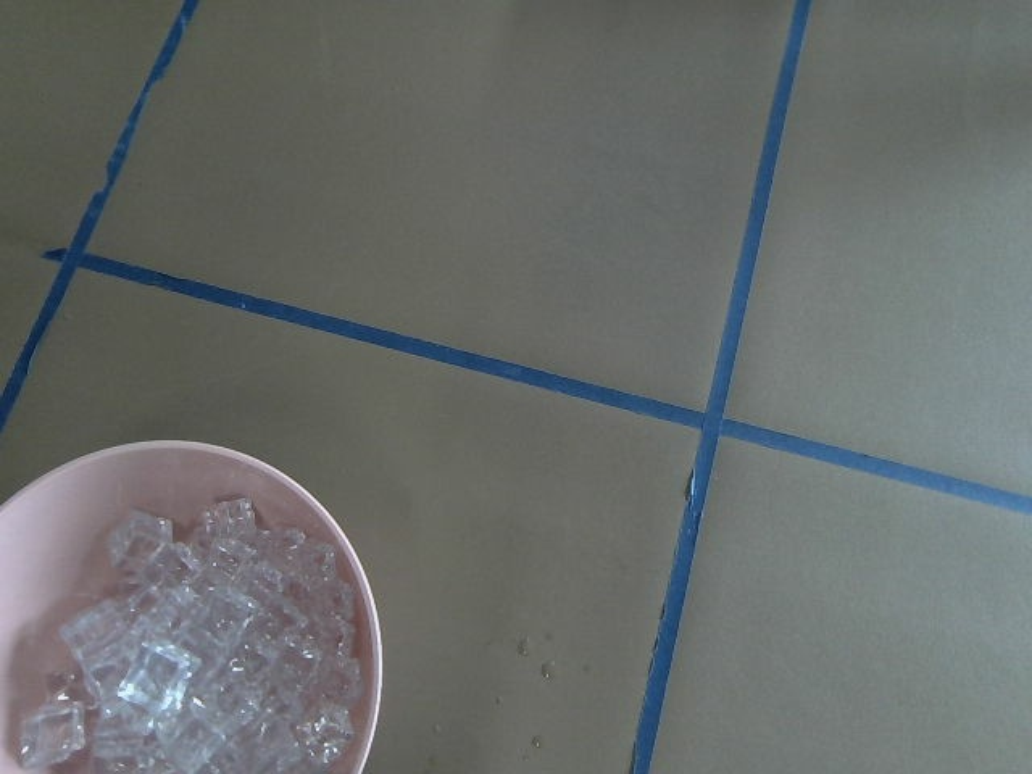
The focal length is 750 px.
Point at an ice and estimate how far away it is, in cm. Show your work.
Position in the image: (55, 729)
Endpoints: (21, 735), (84, 735)
Size in the image = 84 − 21 = 63 px
Real size ≈ 3.0 cm
Depth = focal length × real size ÷ size in the image = 750 × 3.0 ÷ 63 = 35.7 cm
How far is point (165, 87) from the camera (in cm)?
49.0
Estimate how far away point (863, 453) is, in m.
0.430
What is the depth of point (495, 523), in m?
0.421
